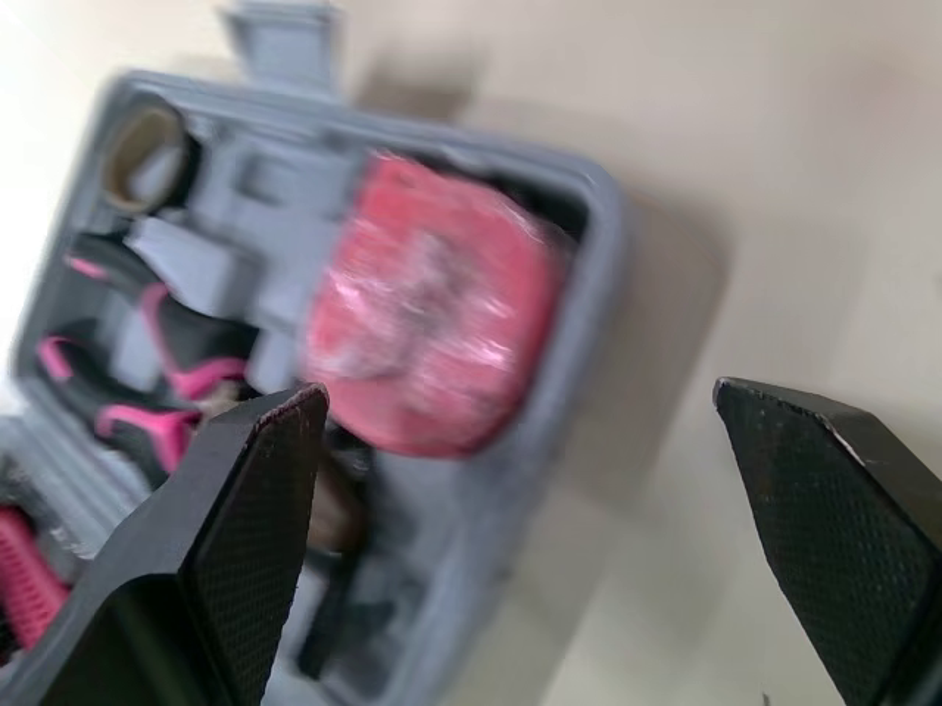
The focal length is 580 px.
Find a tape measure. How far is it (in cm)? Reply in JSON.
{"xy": [427, 302], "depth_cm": 11.3}
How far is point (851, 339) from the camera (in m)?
0.091
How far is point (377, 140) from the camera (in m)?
0.133
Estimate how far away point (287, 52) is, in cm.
14.1
